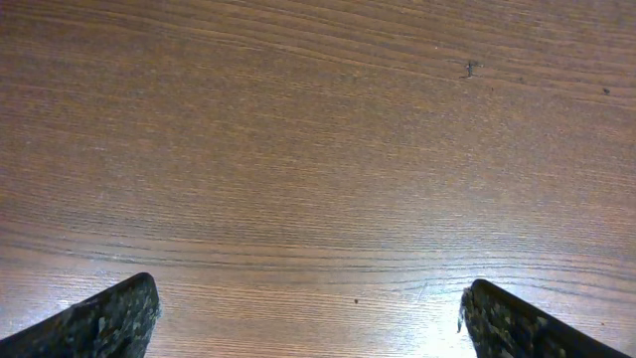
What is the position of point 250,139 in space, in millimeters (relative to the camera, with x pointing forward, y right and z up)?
(233, -49, 29)

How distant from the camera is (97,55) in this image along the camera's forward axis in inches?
8.48

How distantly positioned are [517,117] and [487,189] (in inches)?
2.37

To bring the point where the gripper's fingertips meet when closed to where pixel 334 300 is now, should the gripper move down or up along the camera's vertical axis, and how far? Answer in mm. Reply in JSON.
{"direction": "down", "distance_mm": 63}

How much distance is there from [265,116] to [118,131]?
0.10 m

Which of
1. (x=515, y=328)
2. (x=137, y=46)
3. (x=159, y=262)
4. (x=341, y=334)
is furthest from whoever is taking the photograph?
(x=341, y=334)

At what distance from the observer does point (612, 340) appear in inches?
11.37

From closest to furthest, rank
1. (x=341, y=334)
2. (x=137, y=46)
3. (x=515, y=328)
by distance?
(x=515, y=328), (x=137, y=46), (x=341, y=334)

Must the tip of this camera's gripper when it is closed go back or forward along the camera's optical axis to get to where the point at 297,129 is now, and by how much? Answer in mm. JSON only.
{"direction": "forward", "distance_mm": 140}

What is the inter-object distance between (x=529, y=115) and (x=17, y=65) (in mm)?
368

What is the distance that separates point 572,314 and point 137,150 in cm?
38.2

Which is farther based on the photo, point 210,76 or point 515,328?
point 210,76

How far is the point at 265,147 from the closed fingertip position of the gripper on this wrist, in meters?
0.15

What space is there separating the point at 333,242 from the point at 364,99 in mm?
110

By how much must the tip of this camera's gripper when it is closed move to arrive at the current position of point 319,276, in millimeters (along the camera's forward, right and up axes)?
(157, 2, -42)

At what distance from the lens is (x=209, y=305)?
0.25m

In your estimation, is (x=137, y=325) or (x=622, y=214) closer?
(x=137, y=325)

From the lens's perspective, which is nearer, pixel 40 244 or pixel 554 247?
pixel 40 244

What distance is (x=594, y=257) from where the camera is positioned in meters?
0.28

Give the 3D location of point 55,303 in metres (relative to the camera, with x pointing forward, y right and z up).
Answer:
(0.235, -0.194, -0.091)

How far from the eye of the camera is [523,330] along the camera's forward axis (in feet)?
0.24

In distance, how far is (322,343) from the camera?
261 millimetres

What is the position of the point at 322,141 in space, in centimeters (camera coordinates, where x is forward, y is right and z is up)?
(23.8, 0.3, 2.8)

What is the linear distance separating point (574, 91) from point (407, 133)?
14.0cm

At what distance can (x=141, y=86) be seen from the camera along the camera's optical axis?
221 mm

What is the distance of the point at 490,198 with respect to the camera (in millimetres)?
258

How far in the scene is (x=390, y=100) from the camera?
0.784ft
